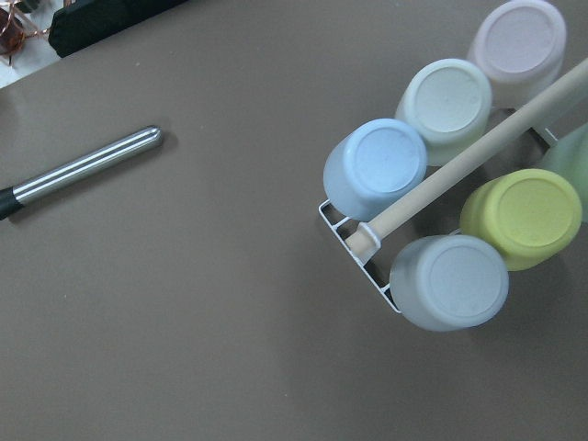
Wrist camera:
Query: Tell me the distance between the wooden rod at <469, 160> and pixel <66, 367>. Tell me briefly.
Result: About 43.7 centimeters.
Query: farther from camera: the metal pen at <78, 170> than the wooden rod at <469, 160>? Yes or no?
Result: yes
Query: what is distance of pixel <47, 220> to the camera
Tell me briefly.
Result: Estimated at 48.3 centimeters.
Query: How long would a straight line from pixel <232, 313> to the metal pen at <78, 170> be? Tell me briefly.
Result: Approximately 23.4 centimeters.
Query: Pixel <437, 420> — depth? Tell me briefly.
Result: Its depth is about 39.7 centimeters.
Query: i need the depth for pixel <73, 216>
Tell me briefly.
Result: About 48.0 centimeters from the camera.
